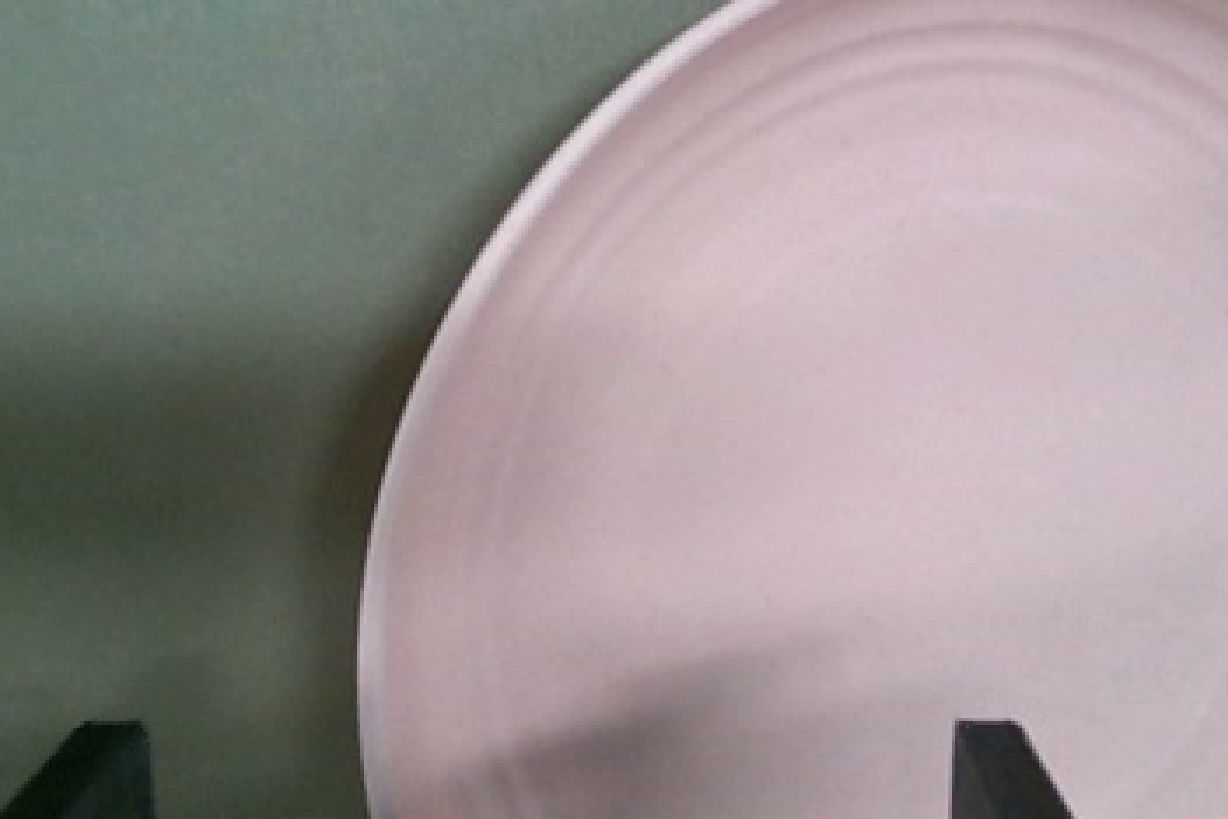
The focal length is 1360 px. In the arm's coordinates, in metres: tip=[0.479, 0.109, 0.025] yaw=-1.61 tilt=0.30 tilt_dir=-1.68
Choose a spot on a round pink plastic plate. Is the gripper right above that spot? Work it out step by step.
Round pink plastic plate: at (1023, 327)
Going straight down, the gripper lands at: (515, 672)
Offset right in the image ~ 0.085 m
Offset up in the image ~ 0.040 m
Image right, in the arm's axes = (cos(yaw), sin(yaw)) = (cos(-1.61), sin(-1.61)) = (-0.039, -0.999)
Image up, in the arm's axes = (-sin(yaw), cos(yaw)) = (0.999, -0.039)
Move = offset right * image right + offset up * image up = 0.085 * (-0.039, -0.999) + 0.040 * (0.999, -0.039) = (0.037, -0.086) m
Goal = tip + move = (0.479, 0.109) + (0.037, -0.086) = (0.516, 0.023) m
Distance to move = sqrt(0.037**2 + (-0.086)**2) = 0.094 m
Lined up (within 0.02 m)? 0.094 >= 0.02, so no
